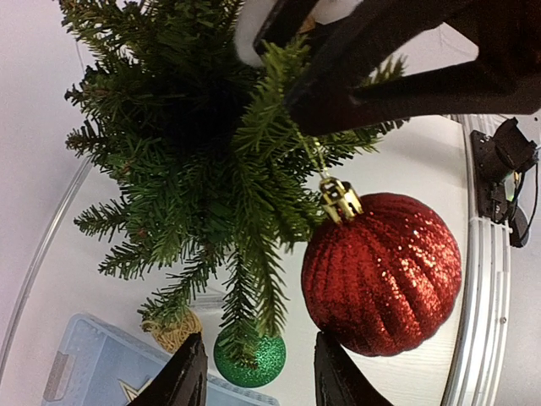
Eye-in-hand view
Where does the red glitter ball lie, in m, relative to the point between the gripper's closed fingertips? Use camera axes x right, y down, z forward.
[0.035, -0.032, -0.017]
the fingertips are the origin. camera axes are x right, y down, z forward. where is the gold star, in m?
[-0.190, 0.227, 0.226]
